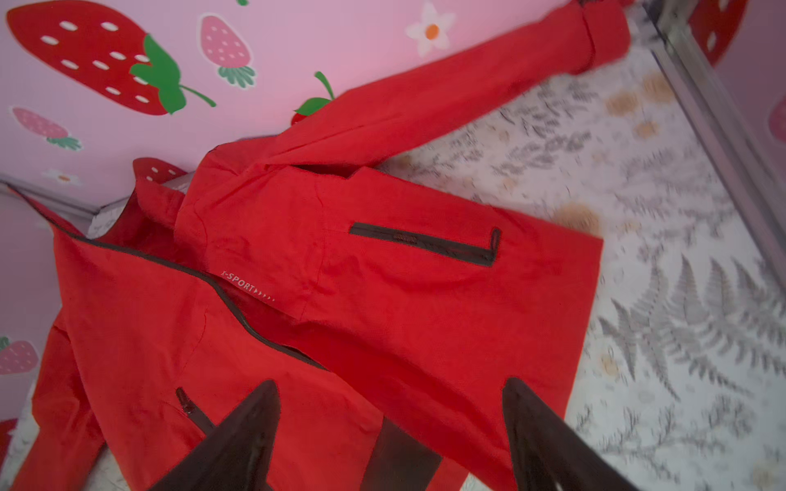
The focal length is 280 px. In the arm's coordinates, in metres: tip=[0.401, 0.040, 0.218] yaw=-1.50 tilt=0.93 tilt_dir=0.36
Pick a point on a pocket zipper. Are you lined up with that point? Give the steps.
Pocket zipper: pixel (473, 254)
Where the gripper would land, going straight down: (464, 381)
Gap right in the picture ≈ 0.021 m
Gap up in the picture ≈ 0.119 m
Picture right, in the arm's axes = (cos(yaw), sin(yaw)) = (cos(-1.50), sin(-1.50)) = (0.071, -0.997)
Picture up, in the arm's axes = (-sin(yaw), cos(yaw)) = (0.997, 0.071)
Move = gap right * picture right + gap up * picture up = 0.021 * (0.071, -0.997) + 0.119 * (0.997, 0.071) = (0.120, -0.012) m
New position = tip + move = (0.401, 0.040) + (0.120, -0.012) = (0.521, 0.028) m
Distance to move = sqrt(0.120^2 + (-0.012)^2) = 0.121 m
Lined up (within 0.02 m)? 0.121 >= 0.02, so no
